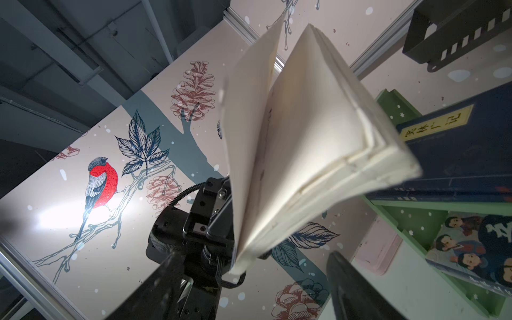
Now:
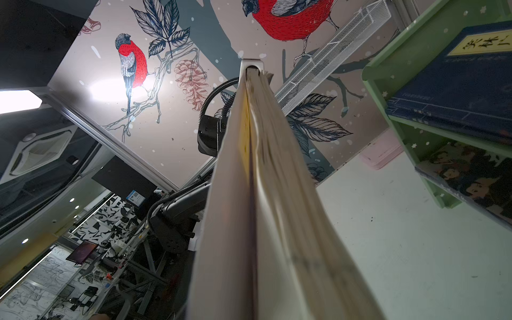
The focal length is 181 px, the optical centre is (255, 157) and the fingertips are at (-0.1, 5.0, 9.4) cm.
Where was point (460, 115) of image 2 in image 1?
[444, 183]
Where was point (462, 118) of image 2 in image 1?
[448, 185]
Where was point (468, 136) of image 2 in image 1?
[468, 202]
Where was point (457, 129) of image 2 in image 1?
[450, 197]
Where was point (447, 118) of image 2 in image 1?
[433, 189]
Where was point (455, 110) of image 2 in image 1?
[436, 179]
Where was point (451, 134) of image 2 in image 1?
[448, 204]
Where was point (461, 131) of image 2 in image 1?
[456, 199]
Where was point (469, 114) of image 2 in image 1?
[452, 180]
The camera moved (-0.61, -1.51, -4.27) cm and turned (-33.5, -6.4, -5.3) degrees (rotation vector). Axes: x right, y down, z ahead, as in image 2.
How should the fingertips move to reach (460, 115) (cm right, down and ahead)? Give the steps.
In image 1: (444, 183)
Lens distortion: small
Corrected for the turn = (444, 183) rotated by (33.5, 6.4, 5.3) degrees = (509, 91)
Disparity in x = 509 − 460 = 49 px
Pixels from centre = 509 − 255 = 254 px
Depth = (focal length × move right − pixels from centre × move ahead) ÷ disparity = (181 × (-0.61) − 254 × (-4.27)) ÷ 49 = (-110.41 − (-1084.58)) ÷ 49 = 974.17 ÷ 49 = 19.9 cm
Right of the camera ≈ 22.6 cm
Down from the camera ≈ -4.3 cm
Offset = (right, down, depth) − fingertips = (22.6, -4.3, 19.9) − (-0.1, 5.0, 9.4) = (22.7, -9.3, 10.5) cm
Would the fingertips close on that exact spot? no
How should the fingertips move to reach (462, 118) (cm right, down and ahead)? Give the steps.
In image 1: (448, 185)
Lens distortion: small
Corrected for the turn = (448, 185) rotated by (33.5, 6.4, 5.3) degrees = (512, 94)
Disparity in x = 512 − 462 = 50 px
Pixels from centre = 512 − 255 = 257 px
Depth = (focal length × move right − pixels from centre × move ahead) ÷ disparity = (181 × (-0.61) − 257 × (-4.27)) ÷ 50 = (-110.41 − (-1097.39)) ÷ 50 = 986.98 ÷ 50 = 19.7 cm
Right of the camera ≈ 22.7 cm
Down from the camera ≈ -4.0 cm
Offset = (right, down, depth) − fingertips = (22.7, -4.0, 19.7) − (-0.1, 5.0, 9.4) = (22.8, -9.0, 10.3) cm
Would the fingertips close on that exact spot? no
